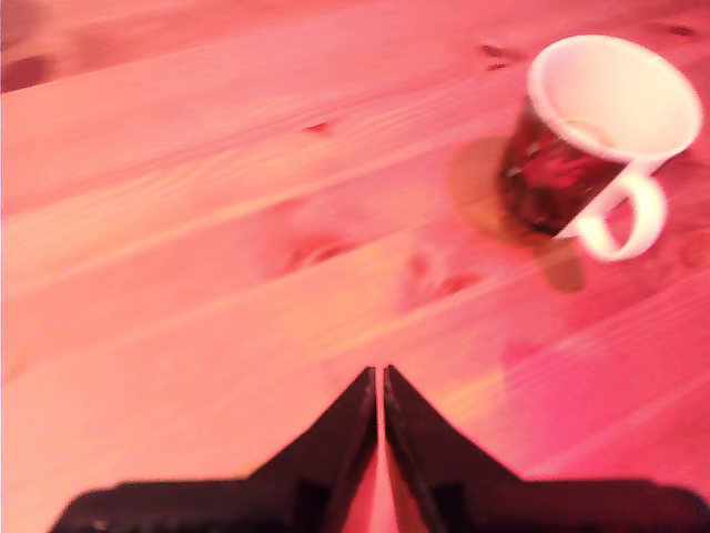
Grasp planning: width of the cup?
About 0.065 m, judging by the image.
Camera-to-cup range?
Maybe 0.286 m.
